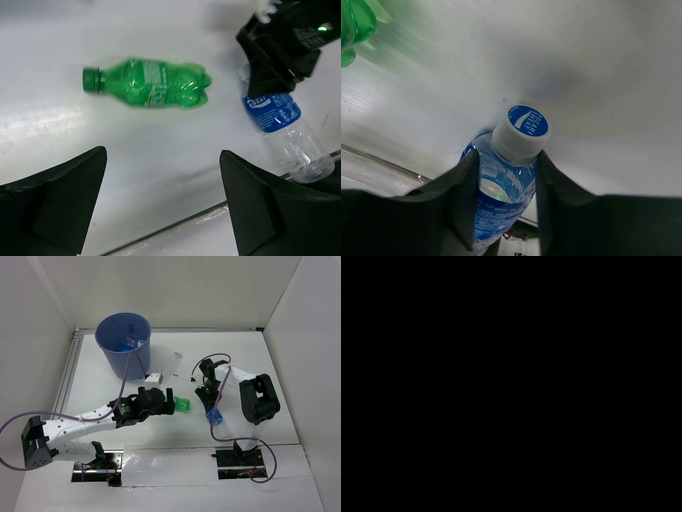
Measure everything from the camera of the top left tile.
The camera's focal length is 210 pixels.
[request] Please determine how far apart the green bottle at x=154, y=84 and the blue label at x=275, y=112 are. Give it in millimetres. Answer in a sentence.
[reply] From the green bottle at x=154, y=84 to the blue label at x=275, y=112 it is 189 millimetres.
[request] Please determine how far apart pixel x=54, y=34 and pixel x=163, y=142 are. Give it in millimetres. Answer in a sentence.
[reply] From pixel x=54, y=34 to pixel x=163, y=142 it is 206 millimetres.
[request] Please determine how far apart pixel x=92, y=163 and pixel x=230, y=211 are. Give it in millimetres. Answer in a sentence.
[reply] From pixel x=92, y=163 to pixel x=230, y=211 it is 87 millimetres.
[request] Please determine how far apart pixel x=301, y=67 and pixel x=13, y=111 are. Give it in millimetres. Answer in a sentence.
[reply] From pixel x=301, y=67 to pixel x=13, y=111 it is 350 millimetres.
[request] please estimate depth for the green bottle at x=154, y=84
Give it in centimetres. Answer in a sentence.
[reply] The distance from the camera to the green bottle at x=154, y=84 is 25.3 centimetres.
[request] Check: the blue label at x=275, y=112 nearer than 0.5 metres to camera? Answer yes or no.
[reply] Yes.
